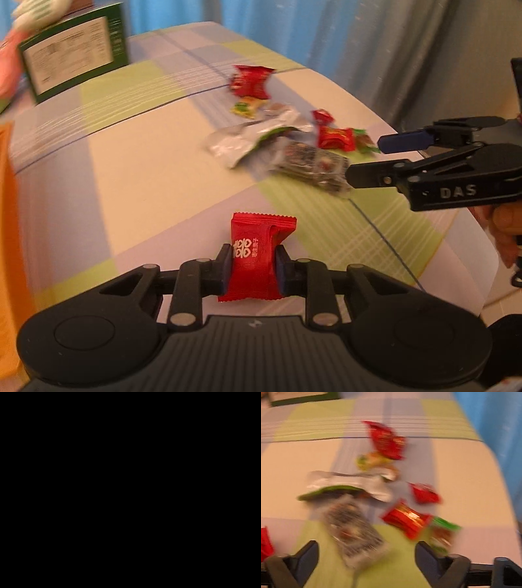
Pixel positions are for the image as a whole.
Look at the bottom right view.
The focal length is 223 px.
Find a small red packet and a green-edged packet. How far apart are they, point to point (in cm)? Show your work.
Small red packet: at (423, 492), depth ≈ 24.8 cm
Green-edged packet: at (443, 533), depth ≈ 20.7 cm
Difference in the image plane ≈ 4.1 cm
Depth difference = 24.8 − 20.7 = 4.1 cm
Distance = √(difference in the image plane² + depth difference²) = √(4.1² + 4.1²) = 5.8 cm
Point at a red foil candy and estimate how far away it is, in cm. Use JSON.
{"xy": [407, 520], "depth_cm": 22.2}
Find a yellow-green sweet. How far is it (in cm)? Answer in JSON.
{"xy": [371, 460], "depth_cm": 30.7}
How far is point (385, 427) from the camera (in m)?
0.28
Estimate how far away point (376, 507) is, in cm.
25.8
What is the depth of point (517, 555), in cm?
18.7
